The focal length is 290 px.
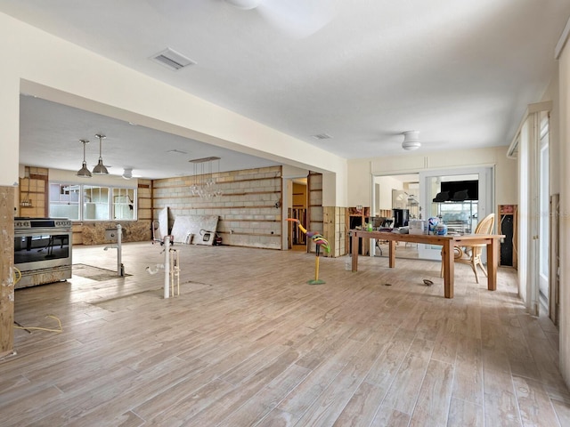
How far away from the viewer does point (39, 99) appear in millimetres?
3943

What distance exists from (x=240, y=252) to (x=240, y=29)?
22.9 ft

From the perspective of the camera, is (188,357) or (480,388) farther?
(188,357)

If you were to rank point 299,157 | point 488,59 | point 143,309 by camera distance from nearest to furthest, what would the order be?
point 488,59 → point 143,309 → point 299,157

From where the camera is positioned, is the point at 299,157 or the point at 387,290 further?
the point at 299,157

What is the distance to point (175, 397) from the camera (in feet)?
5.88

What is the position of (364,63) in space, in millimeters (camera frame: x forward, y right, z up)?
(2971, 806, 1517)

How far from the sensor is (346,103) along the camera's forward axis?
13.3 feet

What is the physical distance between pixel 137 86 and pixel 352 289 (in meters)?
3.76

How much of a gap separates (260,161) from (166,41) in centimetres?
596

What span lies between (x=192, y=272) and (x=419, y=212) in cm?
547

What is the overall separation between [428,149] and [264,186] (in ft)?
16.5

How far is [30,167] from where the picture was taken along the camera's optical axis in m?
9.49

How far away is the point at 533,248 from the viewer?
10.6ft

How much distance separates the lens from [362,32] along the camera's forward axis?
8.04ft

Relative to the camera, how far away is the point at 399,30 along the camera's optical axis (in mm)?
2426

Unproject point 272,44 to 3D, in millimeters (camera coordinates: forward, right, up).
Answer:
(2637, -108, 1514)

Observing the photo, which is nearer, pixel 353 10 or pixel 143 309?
pixel 353 10

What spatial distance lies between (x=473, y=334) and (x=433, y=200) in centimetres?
503

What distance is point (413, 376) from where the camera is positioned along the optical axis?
6.64ft

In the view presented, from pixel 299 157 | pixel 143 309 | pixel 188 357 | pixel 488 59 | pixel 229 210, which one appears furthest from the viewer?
pixel 229 210

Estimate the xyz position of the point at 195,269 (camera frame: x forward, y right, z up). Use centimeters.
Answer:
(601, -183, -114)

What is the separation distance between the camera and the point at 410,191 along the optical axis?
1523cm
